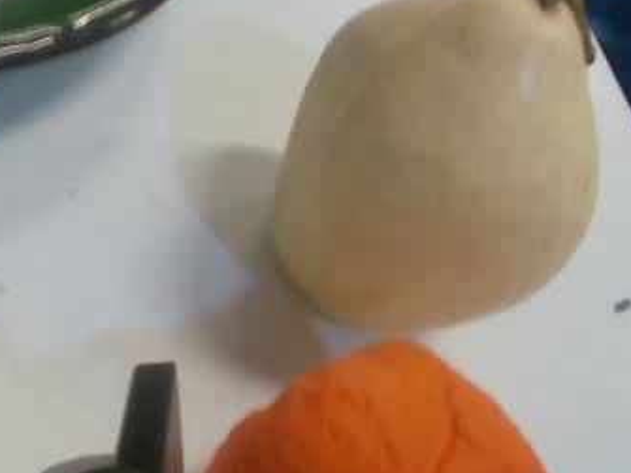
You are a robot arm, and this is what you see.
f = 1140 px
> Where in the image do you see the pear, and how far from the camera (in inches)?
(441, 164), 9.3 in
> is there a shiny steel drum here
No.
